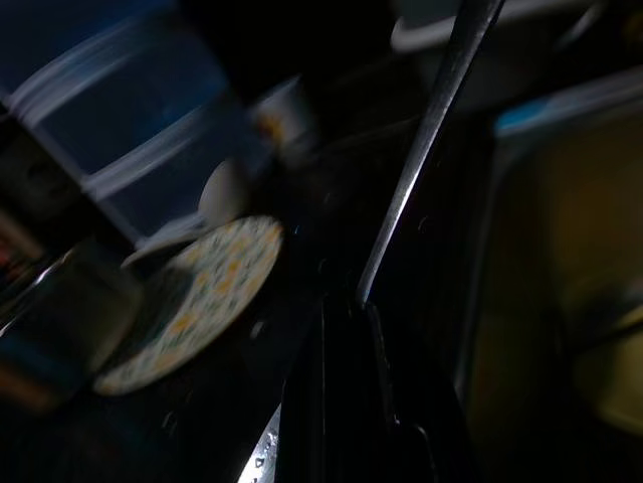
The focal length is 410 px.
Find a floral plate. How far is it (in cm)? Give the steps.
Position in the image: (199, 292)
Edge pixels: (99, 393), (273, 219)
Size in the image = sqrt((273 - 99)**2 + (393 - 219)**2) = 246 px
Actual size ~ 19.0 cm
Distance from the camera = focal length * actual size / size in the image = 410 * 19.0 / 246 = 31.7 cm
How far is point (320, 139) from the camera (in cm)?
52.3
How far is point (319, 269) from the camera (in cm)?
27.9
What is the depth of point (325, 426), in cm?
6.6
